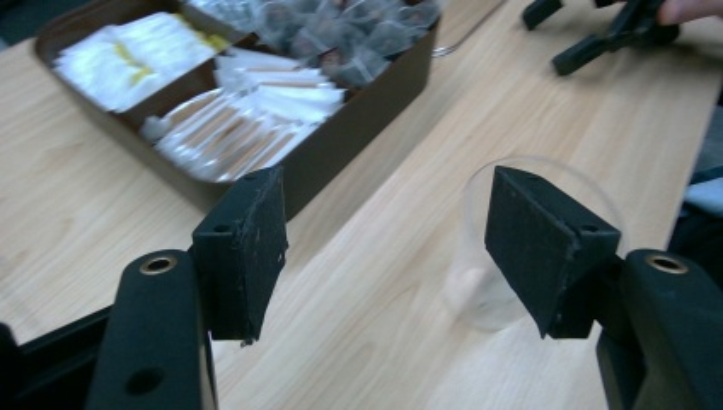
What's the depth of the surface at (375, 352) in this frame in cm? 22.0cm
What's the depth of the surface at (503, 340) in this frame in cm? 22.3cm
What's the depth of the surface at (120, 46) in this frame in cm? 32.5cm
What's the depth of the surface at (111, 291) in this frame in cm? 24.0cm
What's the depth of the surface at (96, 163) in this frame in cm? 29.8cm
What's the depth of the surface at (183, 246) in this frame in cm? 25.6cm
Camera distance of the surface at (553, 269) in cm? 8.2cm
